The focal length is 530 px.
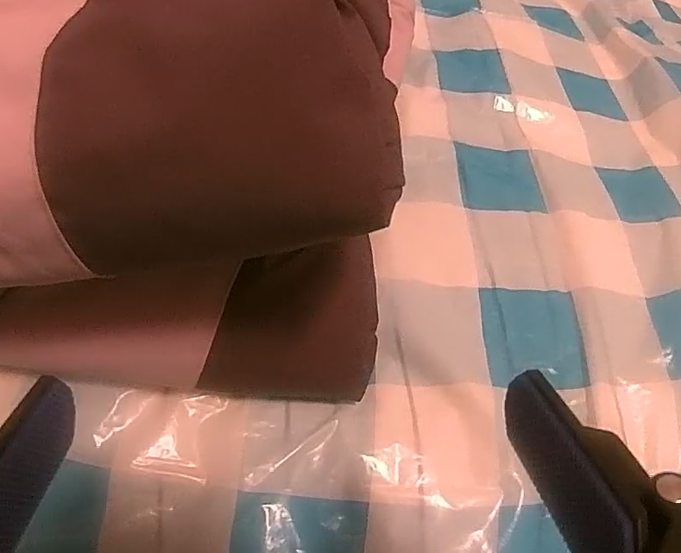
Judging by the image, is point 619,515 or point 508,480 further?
point 508,480

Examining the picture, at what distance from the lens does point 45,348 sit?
0.21 meters

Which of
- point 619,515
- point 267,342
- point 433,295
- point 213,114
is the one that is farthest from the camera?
point 433,295

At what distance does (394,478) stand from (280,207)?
0.15 m

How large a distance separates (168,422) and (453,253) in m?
0.17

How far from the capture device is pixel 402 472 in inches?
8.95

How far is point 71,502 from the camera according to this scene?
202 millimetres

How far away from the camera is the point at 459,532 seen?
0.709 feet

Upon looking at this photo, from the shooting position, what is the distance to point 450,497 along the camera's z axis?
223mm

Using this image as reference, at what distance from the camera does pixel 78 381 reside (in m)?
0.23

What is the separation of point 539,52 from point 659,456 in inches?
13.15

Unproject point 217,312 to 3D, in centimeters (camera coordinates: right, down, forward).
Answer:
(-4.8, 1.4, 20.5)

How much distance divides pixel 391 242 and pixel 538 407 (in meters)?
0.19

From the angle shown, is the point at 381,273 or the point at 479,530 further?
the point at 381,273

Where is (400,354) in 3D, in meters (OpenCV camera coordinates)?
(0.030, 0.038, 0.258)

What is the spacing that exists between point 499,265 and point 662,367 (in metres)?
0.12

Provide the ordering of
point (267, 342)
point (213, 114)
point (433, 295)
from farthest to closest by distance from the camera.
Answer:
point (433, 295), point (267, 342), point (213, 114)

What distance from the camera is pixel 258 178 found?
0.433 ft

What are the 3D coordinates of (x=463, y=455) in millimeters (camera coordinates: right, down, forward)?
(58, 83, 234)

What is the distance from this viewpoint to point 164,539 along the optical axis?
0.20 metres

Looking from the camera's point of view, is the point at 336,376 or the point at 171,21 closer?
the point at 171,21

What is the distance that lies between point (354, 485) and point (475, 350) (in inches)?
3.58

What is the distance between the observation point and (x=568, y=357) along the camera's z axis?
26.6cm
